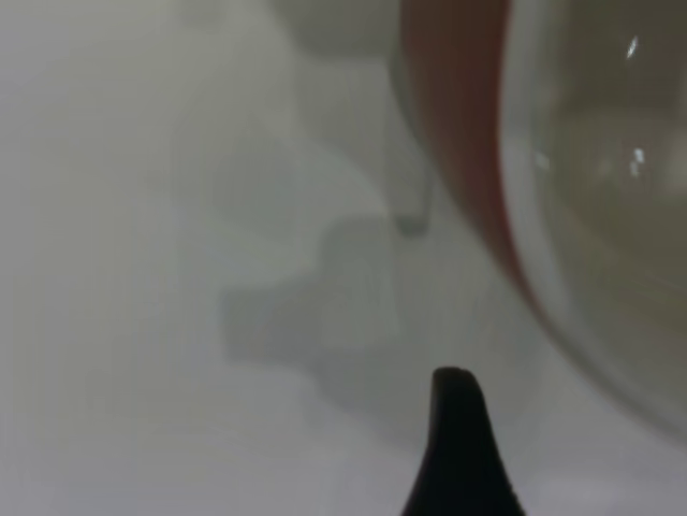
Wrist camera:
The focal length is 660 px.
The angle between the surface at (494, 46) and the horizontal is 0 degrees.
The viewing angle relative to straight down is 24 degrees.
